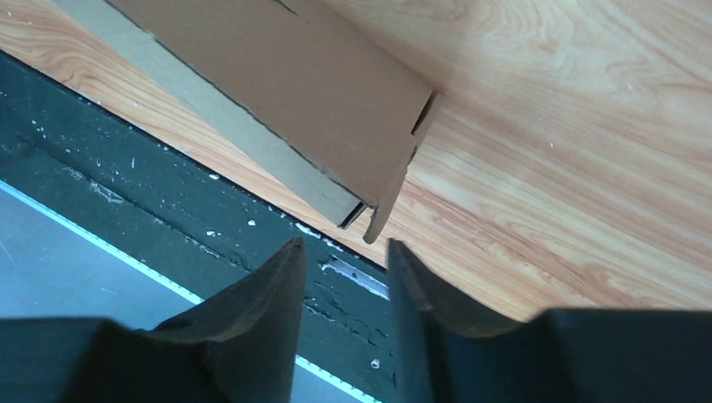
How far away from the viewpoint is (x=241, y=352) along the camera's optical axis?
6.4cm

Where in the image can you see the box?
(308, 81)

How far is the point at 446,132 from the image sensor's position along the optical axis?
0.239 m

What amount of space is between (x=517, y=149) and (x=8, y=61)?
37.5 cm

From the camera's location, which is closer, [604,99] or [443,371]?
[443,371]

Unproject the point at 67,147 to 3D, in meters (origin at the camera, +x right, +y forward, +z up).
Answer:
(-0.235, 0.317, 0.044)

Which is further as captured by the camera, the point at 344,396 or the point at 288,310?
the point at 344,396

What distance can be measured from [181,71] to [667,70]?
0.750ft

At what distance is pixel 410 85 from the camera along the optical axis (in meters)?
0.221

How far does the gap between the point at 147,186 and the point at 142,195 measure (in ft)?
0.036

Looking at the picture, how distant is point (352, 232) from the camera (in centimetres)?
28.4

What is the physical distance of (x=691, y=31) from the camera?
191 mm

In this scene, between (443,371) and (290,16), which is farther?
(290,16)

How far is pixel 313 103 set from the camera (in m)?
0.177

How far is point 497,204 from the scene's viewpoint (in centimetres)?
24.9

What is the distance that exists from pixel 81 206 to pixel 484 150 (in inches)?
12.93

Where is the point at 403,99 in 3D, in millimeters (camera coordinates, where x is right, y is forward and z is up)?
(25, 211, 54)

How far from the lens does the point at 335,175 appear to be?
15.9 centimetres
